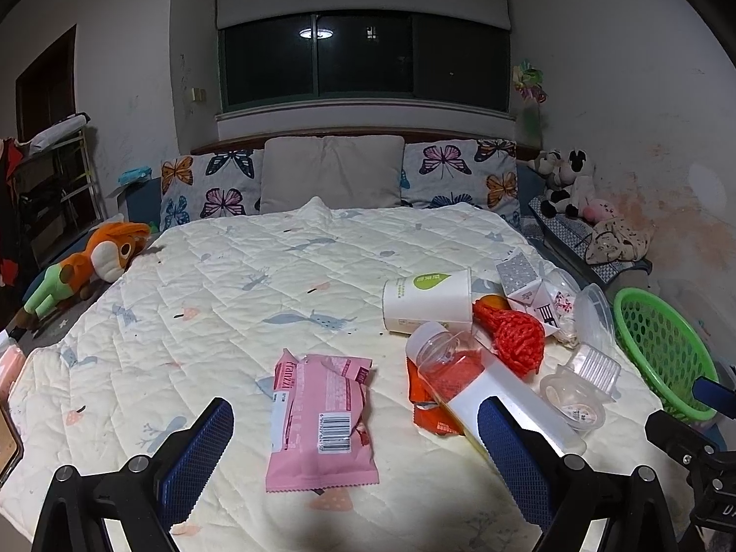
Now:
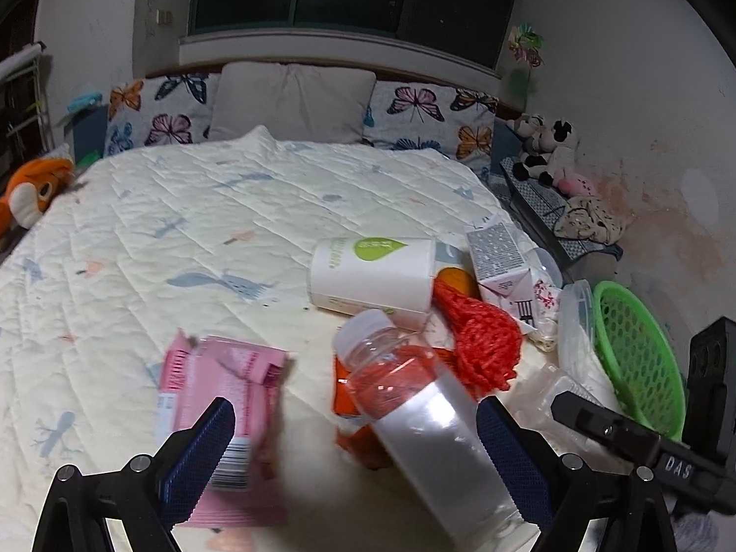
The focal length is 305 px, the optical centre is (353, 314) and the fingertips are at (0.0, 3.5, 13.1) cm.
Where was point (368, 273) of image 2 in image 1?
[426, 298]
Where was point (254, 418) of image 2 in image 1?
[353, 401]
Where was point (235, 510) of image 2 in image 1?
[337, 472]
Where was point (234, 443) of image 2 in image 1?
[338, 416]
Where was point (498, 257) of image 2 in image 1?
[519, 277]
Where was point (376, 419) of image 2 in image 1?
[445, 400]
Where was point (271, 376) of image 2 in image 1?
[361, 376]
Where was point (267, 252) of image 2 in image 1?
[343, 297]
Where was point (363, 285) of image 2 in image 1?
[423, 308]
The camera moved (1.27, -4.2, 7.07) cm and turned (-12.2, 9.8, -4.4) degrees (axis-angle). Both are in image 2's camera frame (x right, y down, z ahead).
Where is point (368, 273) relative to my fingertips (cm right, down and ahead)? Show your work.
Match in image 1: (426, 298)
Lens distortion: small
Corrected for the turn = (426, 298) rotated by (12.2, -9.8, 4.4) degrees = (377, 236)
Parallax in y = 236 - 273 = -37 px
Pixels from centre = 236 - 314 = -78 px
Depth = (focal length * move down - pixels from centre * move ahead) / parallax = (305 * (-4.2) - (-78) * 7.07) / (-37) = (-1281 - (-551.46)) / (-37) = -729.54 / (-37) = 19.7 cm
Right of the camera = (x - centre x) * depth / focal length = (368 - 353) * 19.7 / 305 = 1.0 cm
Down from the camera = (y - centre y) * depth / focal length = (273 - 314) * 19.7 / 305 = -2.6 cm
From the fingertips = (right, down, depth) - fingertips = (1.0, -2.6, 19.7) - (0.0, 3.5, 13.1) = (1.0, -6.1, 6.6) cm
Would the fingertips close on that exact spot? no
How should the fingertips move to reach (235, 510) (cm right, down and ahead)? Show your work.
Match in image 1: (337, 472)
Lens distortion: too large to triangulate
Depth ≈ 13.0 cm
Right of the camera ≈ -6.3 cm
Down from the camera ≈ 10.5 cm
From the fingertips = (right, down, depth) - fingertips = (-6.3, 10.5, 13.0) - (0.0, 3.5, 13.1) = (-6.3, 7.0, -0.1) cm
Would the fingertips close on that exact spot? no
